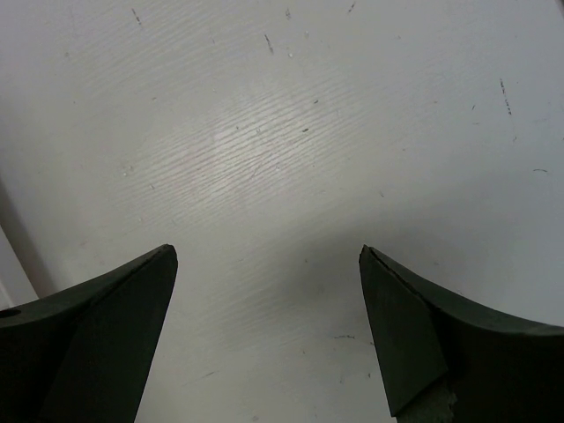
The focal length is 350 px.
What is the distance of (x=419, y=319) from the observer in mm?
88

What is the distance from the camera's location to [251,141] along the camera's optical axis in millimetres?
261

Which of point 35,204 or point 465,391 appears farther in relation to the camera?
point 35,204

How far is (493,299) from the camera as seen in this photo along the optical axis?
0.835 feet

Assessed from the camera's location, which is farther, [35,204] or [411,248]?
[35,204]

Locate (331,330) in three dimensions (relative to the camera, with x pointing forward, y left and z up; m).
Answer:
(0.269, -0.039, -0.088)

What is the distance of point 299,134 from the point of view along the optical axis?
0.842 feet

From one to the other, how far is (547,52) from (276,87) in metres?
0.189

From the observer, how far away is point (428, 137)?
24.8 cm

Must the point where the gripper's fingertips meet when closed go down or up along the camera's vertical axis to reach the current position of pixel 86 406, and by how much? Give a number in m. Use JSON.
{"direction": "down", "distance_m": 0.030}

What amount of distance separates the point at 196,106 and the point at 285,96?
68mm

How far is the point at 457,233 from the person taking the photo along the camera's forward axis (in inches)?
9.94

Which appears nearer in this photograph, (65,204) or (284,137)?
(284,137)

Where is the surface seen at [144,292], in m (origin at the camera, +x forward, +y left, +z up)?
(0.115, 0.046, -0.025)

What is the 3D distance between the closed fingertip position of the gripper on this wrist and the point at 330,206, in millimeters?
120

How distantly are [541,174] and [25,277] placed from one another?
0.392 m

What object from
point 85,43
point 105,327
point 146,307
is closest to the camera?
point 105,327

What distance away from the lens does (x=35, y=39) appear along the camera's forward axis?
0.268 m

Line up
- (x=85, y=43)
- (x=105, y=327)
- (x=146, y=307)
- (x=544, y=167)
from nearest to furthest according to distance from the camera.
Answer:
1. (x=105, y=327)
2. (x=146, y=307)
3. (x=544, y=167)
4. (x=85, y=43)

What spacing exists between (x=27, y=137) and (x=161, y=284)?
0.767 feet

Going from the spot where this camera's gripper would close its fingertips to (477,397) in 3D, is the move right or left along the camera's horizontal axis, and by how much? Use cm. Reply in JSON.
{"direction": "right", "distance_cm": 4.4}

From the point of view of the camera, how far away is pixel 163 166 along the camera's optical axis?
0.269 metres

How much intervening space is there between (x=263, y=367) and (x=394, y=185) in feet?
0.579

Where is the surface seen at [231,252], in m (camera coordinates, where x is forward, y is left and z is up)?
(0.270, 0.040, -0.028)

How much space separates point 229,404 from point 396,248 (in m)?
0.186

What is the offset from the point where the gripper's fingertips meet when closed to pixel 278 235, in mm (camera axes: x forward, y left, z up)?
(116, -3, 2)

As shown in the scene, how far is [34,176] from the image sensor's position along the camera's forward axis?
0.280 m
